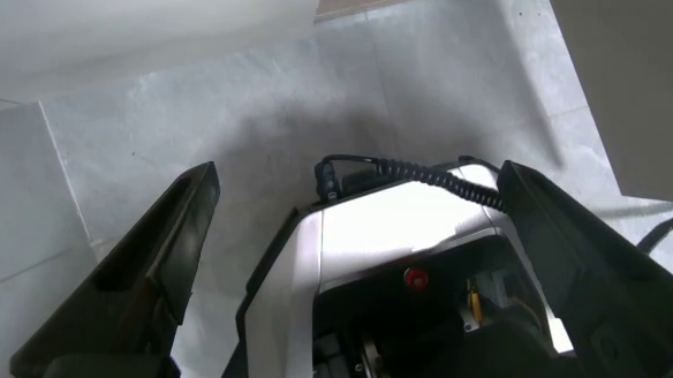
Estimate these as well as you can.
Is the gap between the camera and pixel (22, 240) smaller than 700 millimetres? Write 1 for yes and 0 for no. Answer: 1
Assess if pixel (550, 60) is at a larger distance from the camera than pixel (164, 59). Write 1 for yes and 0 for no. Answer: 1
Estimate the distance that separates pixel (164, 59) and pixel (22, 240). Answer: Around 304 millimetres.
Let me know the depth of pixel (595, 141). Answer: Around 739 millimetres.
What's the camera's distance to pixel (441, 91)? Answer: Around 681 millimetres.
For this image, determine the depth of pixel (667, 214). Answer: Around 786 millimetres.
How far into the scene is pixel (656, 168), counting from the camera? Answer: Around 543 millimetres.
